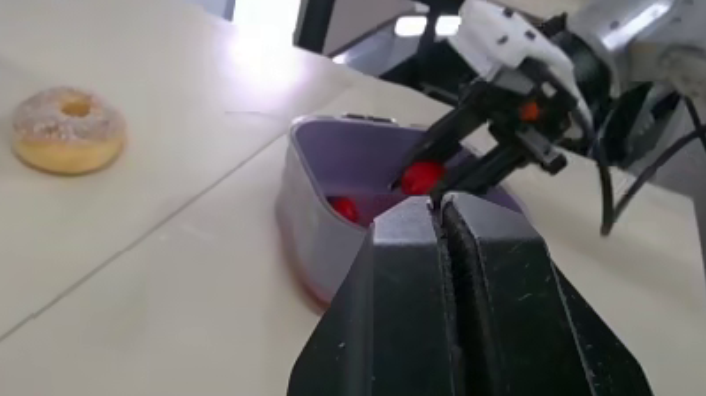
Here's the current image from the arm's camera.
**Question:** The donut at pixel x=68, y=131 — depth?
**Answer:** About 474 mm.

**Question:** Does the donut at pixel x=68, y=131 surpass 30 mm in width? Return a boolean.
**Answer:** true

